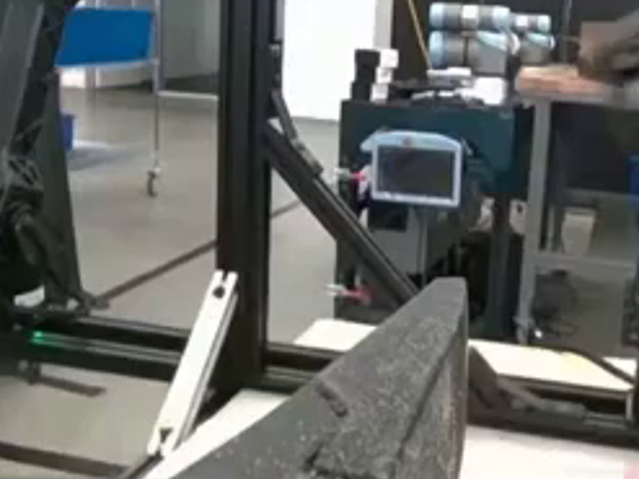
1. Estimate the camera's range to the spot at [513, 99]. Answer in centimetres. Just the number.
253.5
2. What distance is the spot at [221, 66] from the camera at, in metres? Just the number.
0.676
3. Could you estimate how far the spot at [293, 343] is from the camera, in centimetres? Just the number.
81.2
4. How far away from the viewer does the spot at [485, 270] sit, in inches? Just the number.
117.8
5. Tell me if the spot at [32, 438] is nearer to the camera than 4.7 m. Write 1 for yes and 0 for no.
1
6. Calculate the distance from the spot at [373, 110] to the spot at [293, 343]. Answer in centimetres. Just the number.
188.5
